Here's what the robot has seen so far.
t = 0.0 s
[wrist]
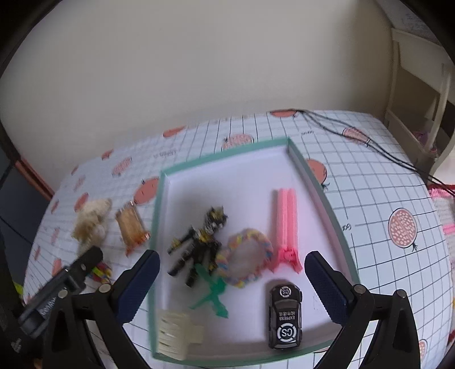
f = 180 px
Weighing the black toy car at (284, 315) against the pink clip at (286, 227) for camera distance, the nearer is the black toy car.
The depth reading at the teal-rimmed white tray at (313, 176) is 8.6 inches.
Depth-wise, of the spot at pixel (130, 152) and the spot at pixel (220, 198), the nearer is the spot at pixel (220, 198).
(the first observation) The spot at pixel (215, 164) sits 11.8 inches from the camera.
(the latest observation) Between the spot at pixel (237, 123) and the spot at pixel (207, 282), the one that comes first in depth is the spot at pixel (207, 282).
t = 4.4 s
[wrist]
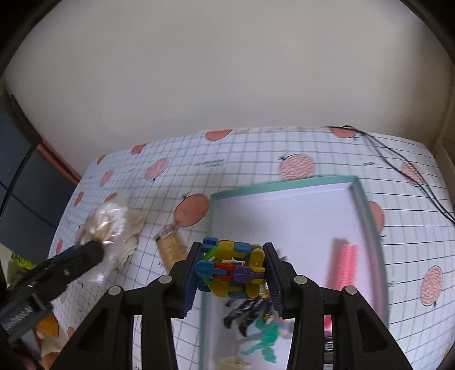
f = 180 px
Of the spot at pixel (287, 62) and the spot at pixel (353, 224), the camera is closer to the spot at pixel (353, 224).
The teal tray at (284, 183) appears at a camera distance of 9.8 inches.
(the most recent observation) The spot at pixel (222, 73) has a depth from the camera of 12.7 inches.
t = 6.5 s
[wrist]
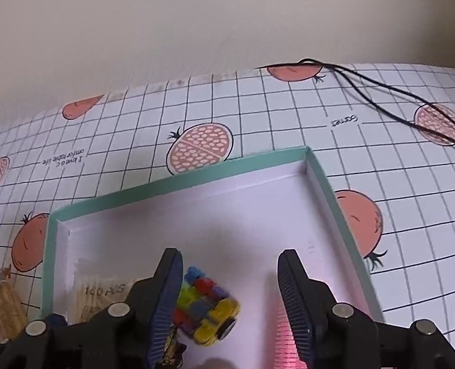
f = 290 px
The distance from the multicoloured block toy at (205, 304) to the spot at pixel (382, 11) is 15.8 inches.
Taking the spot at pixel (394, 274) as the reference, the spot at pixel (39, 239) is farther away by 2.7 inches.
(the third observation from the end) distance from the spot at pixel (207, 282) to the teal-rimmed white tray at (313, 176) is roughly 7.6 inches
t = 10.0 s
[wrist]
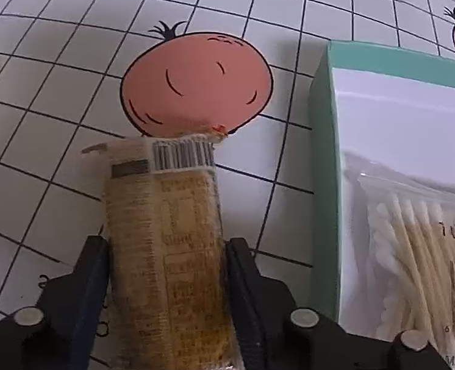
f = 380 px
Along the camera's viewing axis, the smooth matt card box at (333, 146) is 5.1 inches out.
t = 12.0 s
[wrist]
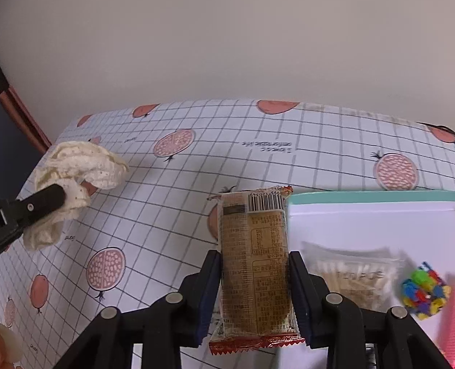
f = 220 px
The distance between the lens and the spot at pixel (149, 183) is 12.2 inches.
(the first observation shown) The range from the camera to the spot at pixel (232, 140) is 13.9 inches.
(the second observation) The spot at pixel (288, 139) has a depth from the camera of 13.0 inches.
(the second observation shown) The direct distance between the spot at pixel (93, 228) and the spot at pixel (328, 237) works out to 10.5 inches.
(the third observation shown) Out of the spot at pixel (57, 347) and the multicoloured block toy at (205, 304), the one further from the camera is the multicoloured block toy at (205, 304).
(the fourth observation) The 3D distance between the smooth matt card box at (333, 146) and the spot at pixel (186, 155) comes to 2.0 inches.
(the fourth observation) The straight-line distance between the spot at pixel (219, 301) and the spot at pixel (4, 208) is 3.9 inches.
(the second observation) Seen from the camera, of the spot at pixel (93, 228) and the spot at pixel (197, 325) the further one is the spot at pixel (197, 325).
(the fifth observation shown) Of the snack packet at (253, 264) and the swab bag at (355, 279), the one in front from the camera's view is the snack packet.
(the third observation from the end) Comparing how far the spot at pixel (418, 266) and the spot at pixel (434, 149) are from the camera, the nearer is the spot at pixel (418, 266).
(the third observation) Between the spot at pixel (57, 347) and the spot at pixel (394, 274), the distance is 8.2 inches.
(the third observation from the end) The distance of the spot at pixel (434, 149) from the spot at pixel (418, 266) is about 5.0 inches.
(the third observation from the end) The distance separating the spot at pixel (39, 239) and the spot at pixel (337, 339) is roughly 11.3 inches.
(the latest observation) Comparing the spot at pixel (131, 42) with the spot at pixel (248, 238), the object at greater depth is the spot at pixel (131, 42).
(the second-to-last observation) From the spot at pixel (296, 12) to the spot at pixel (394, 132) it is 3.4 inches.
